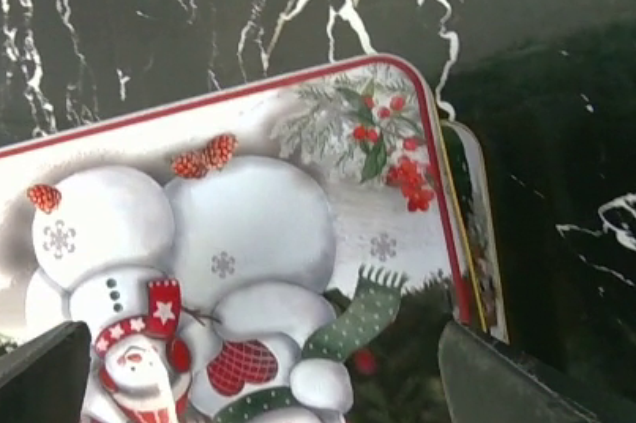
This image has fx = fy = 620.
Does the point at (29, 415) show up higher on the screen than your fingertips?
no
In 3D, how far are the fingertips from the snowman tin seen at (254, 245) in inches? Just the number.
0.9
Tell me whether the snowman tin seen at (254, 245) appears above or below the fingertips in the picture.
above
